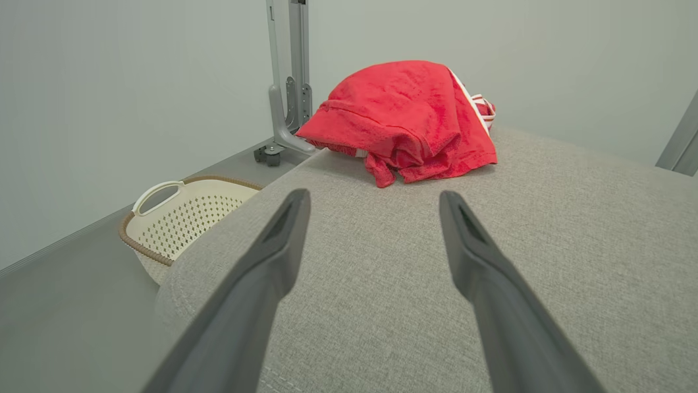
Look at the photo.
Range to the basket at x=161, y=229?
67.4 centimeters

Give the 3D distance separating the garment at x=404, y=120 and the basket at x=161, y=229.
57.8 centimeters

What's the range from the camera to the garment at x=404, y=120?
33.3 centimeters

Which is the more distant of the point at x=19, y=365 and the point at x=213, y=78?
The point at x=213, y=78

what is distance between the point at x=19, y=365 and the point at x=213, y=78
65.5 centimeters

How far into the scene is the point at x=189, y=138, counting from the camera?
80.7 centimeters

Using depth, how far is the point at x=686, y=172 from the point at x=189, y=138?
113.6 centimeters

